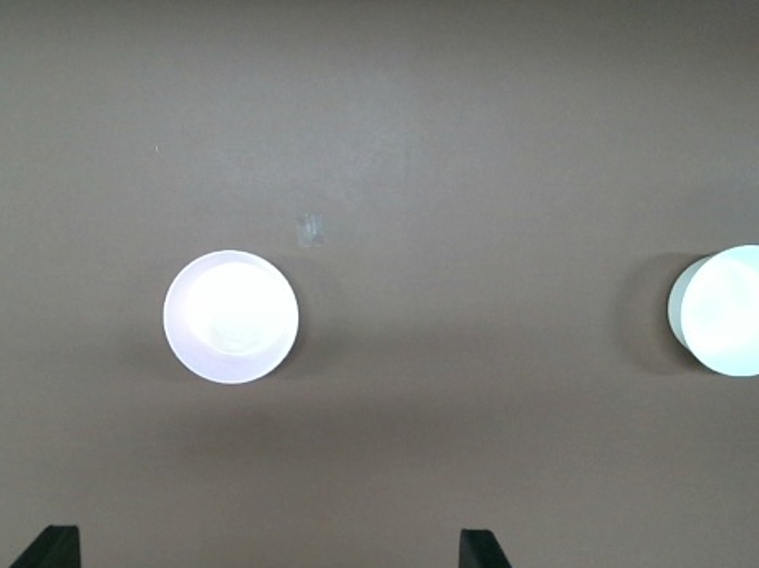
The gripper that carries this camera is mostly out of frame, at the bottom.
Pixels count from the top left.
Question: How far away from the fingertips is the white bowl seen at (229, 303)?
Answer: 0.450 m.

